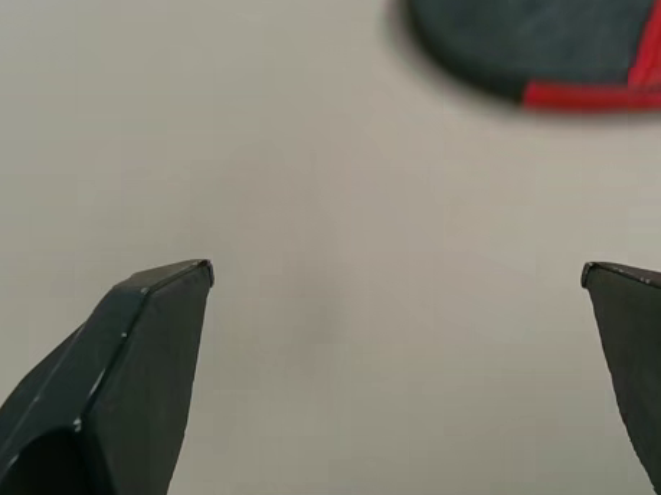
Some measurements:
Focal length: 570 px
Find the distance between the point at column 657, row 317 and the camera. Give it in mm. 80 mm
Give me the depth of the point at column 136, row 289. Give it in mm. 78 mm
Estimate, in the real 3D scene, the distance from the point at column 657, row 317 to the point at column 136, row 289. Give it in mm. 73 mm
Depth check: which is nearer the camera, the point at column 101, row 346 or the point at column 189, row 394? The point at column 101, row 346
